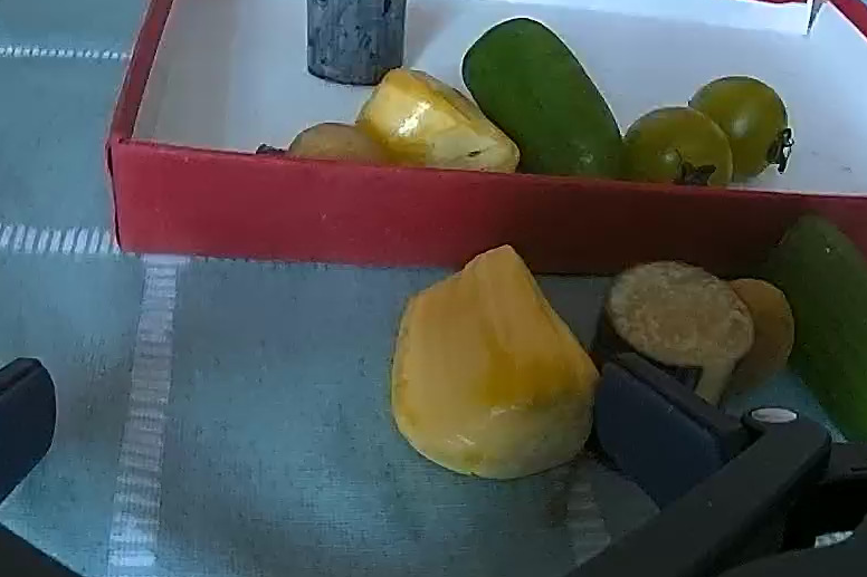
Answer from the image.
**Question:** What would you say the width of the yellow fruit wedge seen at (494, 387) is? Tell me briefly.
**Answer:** 39 millimeters or so.

